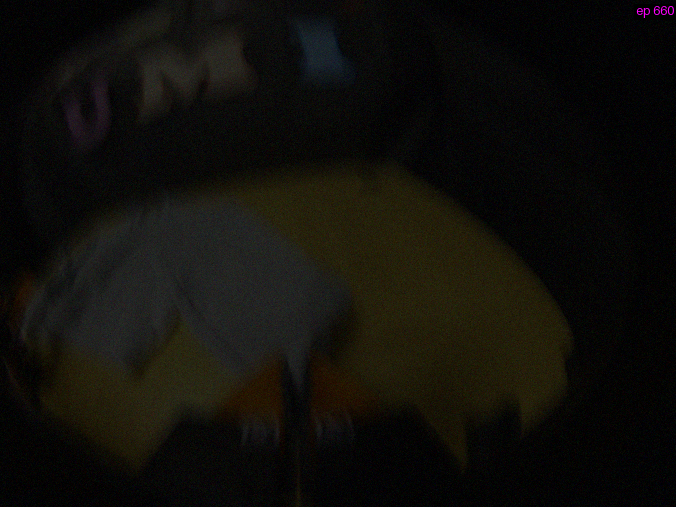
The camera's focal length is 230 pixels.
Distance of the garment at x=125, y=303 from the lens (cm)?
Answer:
19.9 cm
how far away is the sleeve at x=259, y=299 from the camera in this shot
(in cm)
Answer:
23.1 cm
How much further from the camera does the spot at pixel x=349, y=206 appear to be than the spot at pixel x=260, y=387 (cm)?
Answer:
35.4 cm
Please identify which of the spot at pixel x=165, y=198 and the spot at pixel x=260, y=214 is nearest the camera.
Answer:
the spot at pixel x=260, y=214
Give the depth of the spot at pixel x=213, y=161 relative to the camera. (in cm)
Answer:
53.8 cm
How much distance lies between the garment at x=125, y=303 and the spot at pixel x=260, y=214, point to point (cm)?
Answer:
31.1 cm
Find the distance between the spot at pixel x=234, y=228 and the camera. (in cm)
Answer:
34.9 cm
